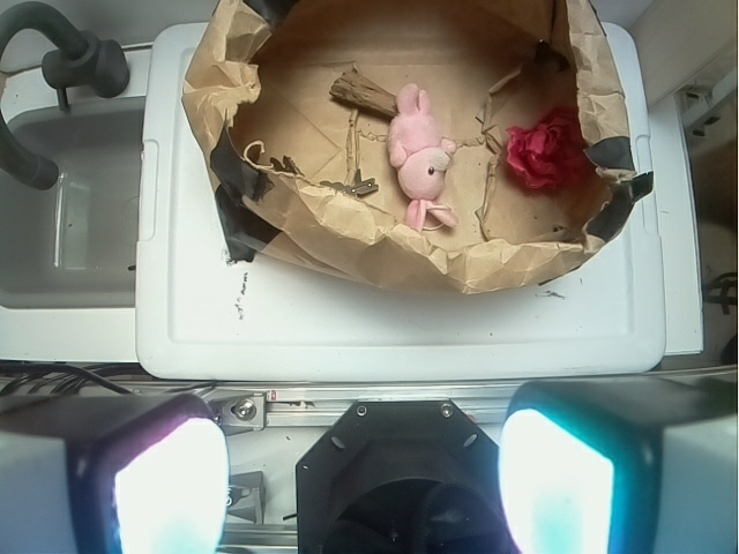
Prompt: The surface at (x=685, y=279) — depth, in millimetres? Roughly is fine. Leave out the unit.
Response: 307

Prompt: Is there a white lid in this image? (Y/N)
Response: Y

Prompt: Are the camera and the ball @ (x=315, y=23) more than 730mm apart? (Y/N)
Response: not in the image

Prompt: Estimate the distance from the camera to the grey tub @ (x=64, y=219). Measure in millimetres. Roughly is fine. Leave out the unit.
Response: 331

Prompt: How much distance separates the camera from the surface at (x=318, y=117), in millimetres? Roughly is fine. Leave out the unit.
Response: 305

